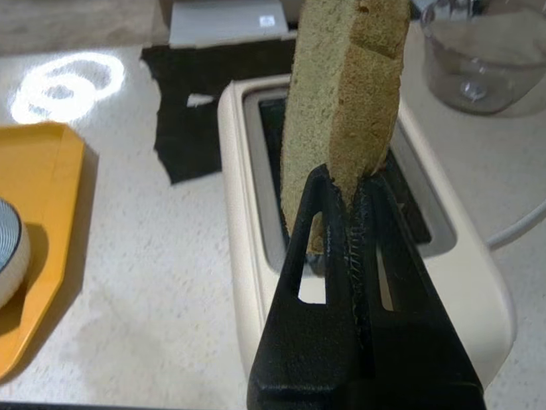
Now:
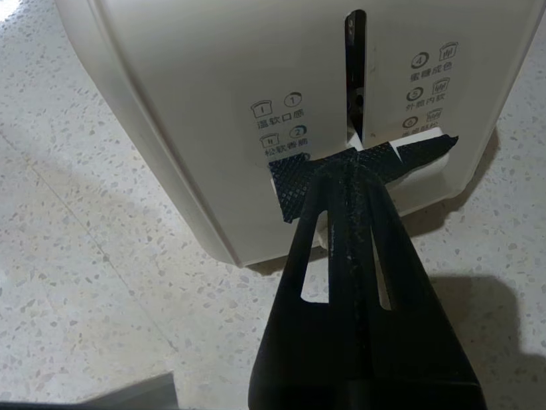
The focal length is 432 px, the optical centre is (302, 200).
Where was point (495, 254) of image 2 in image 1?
out of view
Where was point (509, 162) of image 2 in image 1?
[491, 390]
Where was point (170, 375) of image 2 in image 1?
out of view
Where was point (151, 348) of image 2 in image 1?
out of view
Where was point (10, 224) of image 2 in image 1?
[108, 384]
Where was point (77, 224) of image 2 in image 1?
[159, 394]
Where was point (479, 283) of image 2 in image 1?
out of view
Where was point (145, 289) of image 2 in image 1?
out of view
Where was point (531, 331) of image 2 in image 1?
out of view
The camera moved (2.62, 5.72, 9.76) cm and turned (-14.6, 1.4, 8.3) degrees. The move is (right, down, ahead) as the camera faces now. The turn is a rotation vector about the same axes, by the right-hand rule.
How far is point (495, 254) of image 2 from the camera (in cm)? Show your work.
Same point in image 1: out of view, so can't triangulate
Depth ~ 22.3 cm
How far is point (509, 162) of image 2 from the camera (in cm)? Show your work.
Same point in image 1: (491, 390)
Lens distortion: small
With the camera's turn undone = (491, 390) rotated by (14.6, -1.4, -8.3) degrees = (483, 243)
Shift in y = 243 - 162 = 81 px
Pixels from centre = 243 - 200 = 43 px
Depth = (focal length * move down - pixels from centre * move ahead) / shift = (432 * 5.72 - 43 * 9.76) / 81 = (2471.04 - 419.68) / 81 = 2051.36 / 81 = 25.3 cm
